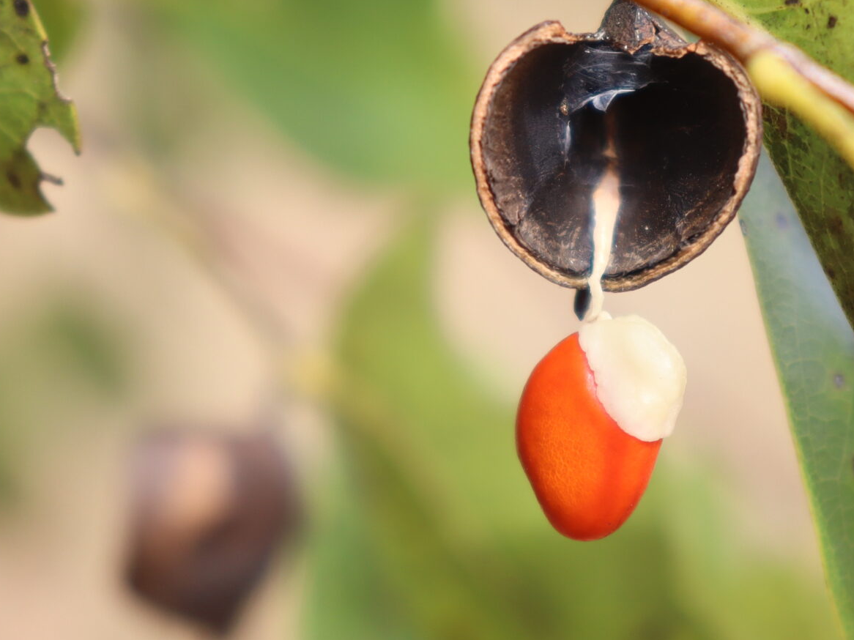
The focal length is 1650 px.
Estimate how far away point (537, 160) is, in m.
0.114
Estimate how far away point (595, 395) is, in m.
0.107
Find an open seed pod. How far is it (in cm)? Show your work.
Pixel: (619, 134)
Endpoints: (472, 160), (757, 130)
Apparent size = √((757 − 472)² + (160 − 130)²) = 287 px
Actual size ≈ 2.0 cm
Depth = focal length × actual size / apparent size = 1650 × 2.0 / 287 = 11.5 cm
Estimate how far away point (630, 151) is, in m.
0.117
